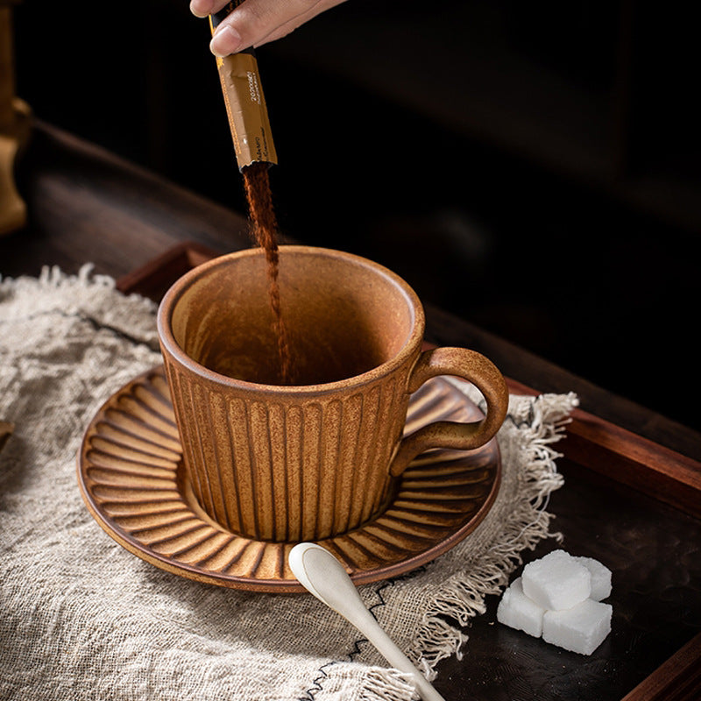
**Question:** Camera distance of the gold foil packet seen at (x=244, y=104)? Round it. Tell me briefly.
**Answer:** Roughly 0.46 m.

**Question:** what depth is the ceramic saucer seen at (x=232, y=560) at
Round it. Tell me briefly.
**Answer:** That's 0.48 m.

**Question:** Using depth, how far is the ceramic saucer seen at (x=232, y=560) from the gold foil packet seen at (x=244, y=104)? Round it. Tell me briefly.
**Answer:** roughly 0.15 m

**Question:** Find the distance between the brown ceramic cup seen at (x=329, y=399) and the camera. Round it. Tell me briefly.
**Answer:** The camera is 0.45 m from the brown ceramic cup seen at (x=329, y=399).

